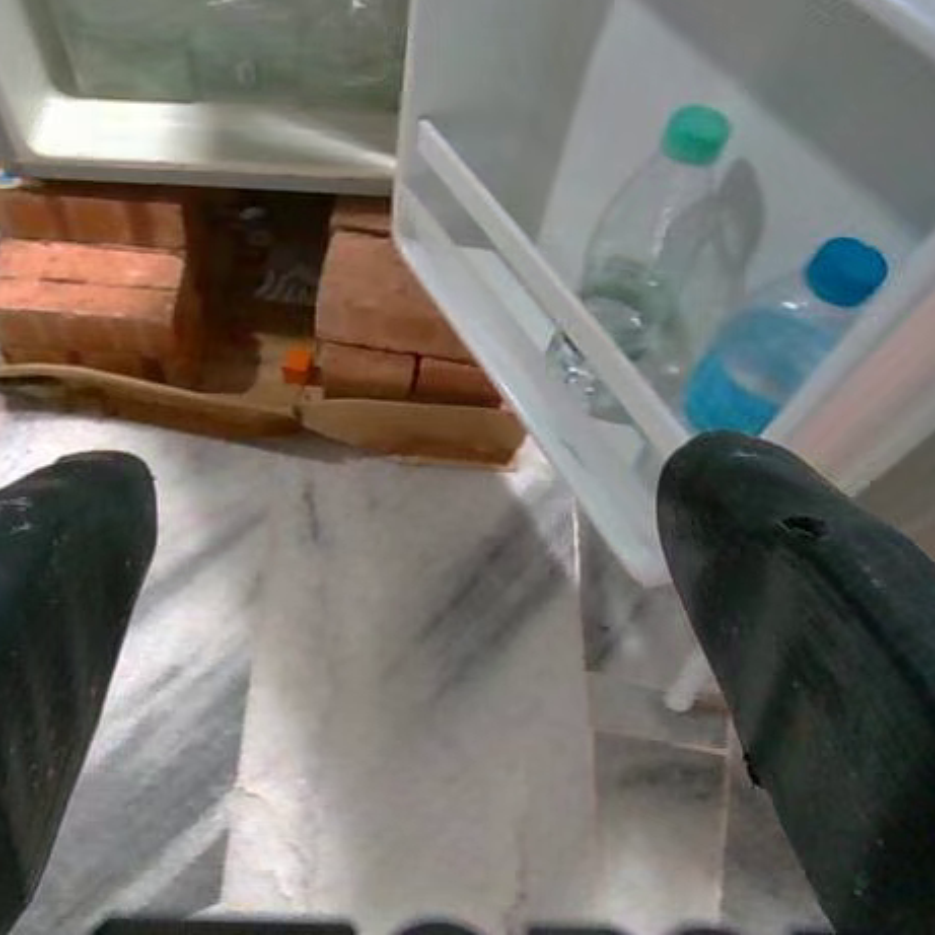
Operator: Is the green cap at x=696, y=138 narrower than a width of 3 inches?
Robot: Yes
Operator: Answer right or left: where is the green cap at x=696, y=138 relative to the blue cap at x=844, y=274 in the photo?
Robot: left
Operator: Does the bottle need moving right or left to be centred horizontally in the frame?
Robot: left
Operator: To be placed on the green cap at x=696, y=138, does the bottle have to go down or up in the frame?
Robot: up
